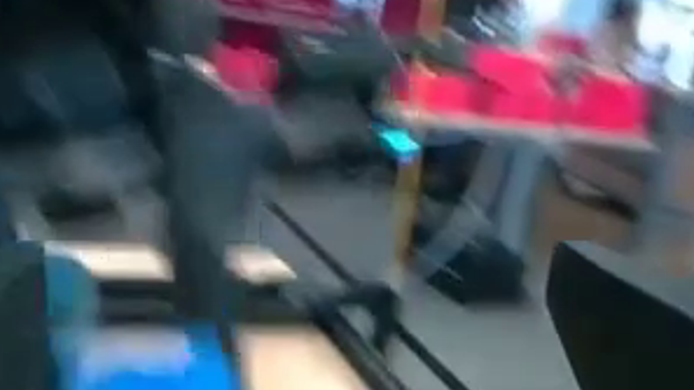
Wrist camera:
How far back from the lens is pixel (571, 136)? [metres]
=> 3.22 m
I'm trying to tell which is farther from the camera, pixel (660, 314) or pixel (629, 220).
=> pixel (629, 220)
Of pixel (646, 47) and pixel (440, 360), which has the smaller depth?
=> pixel (440, 360)
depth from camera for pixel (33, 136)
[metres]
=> 0.19 m
